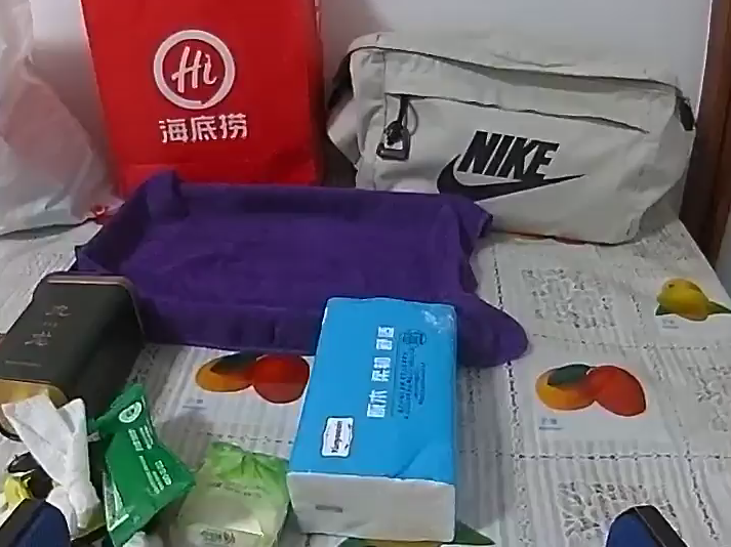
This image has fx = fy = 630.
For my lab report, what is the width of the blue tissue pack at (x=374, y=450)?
around 8.6 cm
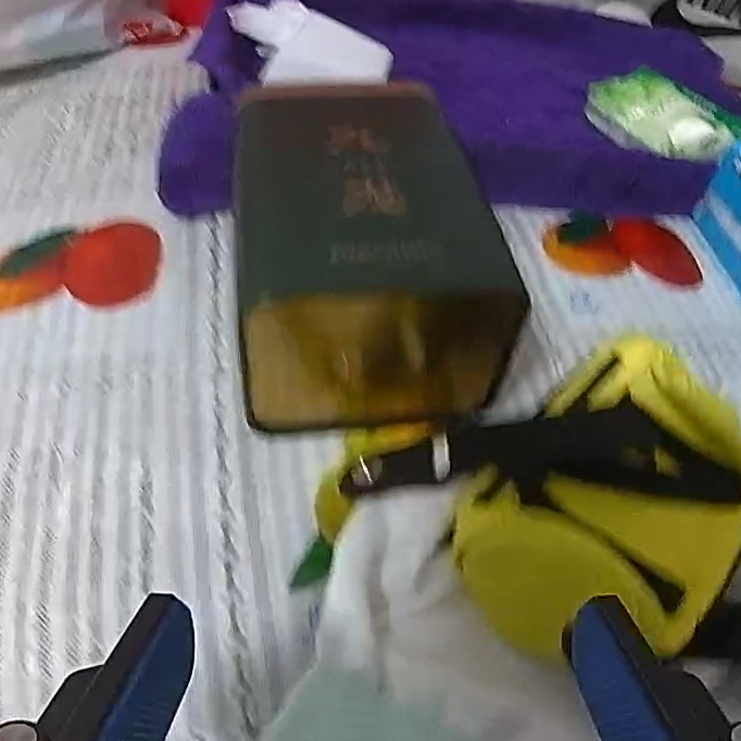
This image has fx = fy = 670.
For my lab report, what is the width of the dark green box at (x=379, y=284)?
around 7.5 cm
